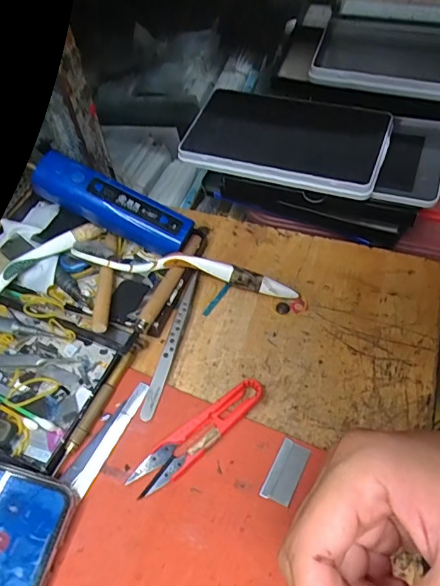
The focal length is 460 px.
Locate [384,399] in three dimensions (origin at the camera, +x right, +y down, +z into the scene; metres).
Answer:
(0.111, 0.072, 0.310)

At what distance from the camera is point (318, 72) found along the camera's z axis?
1.320ft

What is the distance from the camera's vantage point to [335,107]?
0.413 metres

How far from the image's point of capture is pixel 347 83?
1.314 feet

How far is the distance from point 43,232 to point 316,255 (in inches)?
9.19

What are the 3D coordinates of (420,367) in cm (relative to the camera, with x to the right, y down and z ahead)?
(14.0, 5.2, 32.0)

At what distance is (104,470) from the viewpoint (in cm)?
28.7

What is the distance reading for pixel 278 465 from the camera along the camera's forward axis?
28.4 centimetres

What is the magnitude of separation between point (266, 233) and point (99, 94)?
40.7 cm

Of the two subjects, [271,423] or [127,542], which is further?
[271,423]

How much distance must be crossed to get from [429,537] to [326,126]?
34.0 cm

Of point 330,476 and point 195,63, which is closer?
point 330,476

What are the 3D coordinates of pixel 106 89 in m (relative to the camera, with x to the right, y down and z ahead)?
(-0.164, -0.295, 0.664)

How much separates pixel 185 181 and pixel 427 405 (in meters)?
0.377

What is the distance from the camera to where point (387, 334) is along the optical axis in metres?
0.337

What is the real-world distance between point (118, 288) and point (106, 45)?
51.7cm

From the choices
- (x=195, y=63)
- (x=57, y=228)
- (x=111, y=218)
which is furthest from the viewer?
(x=195, y=63)

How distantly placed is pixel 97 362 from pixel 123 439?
6.3 centimetres

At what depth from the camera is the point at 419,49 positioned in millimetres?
427

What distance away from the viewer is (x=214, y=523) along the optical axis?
0.880 ft

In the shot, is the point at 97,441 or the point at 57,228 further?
the point at 57,228

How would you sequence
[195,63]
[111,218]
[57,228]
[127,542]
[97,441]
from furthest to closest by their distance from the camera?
1. [195,63]
2. [57,228]
3. [111,218]
4. [97,441]
5. [127,542]

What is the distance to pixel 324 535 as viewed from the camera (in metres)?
0.172
